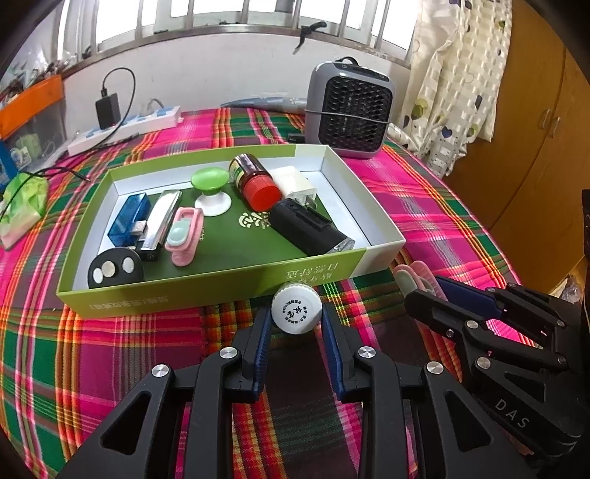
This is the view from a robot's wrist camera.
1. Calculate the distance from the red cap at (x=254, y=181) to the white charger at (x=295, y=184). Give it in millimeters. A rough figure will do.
38 mm
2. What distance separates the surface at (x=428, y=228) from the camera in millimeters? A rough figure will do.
It's 216 mm away.
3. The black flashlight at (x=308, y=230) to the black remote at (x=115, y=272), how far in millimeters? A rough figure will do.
Straight line: 135 mm.
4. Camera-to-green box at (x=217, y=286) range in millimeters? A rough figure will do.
Approximately 119 mm.
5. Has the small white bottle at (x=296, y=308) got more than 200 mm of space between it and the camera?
no
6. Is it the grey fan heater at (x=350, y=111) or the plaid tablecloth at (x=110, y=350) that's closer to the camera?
It's the plaid tablecloth.
